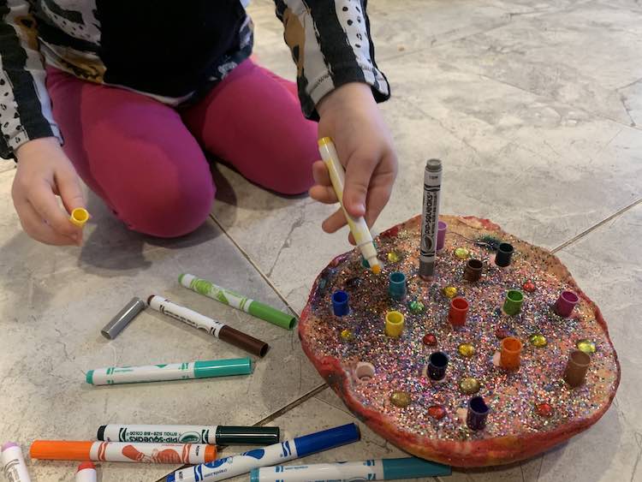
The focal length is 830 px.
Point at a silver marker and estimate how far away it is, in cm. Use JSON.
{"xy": [430, 217], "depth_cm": 56.8}
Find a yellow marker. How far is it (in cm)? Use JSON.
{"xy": [353, 223], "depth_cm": 53.9}
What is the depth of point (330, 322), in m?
0.585
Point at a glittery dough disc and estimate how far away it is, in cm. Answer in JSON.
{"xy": [478, 331], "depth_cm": 57.0}
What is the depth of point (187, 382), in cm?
61.0
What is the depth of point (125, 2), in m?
0.698
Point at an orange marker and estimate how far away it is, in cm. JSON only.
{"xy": [123, 452], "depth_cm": 55.3}
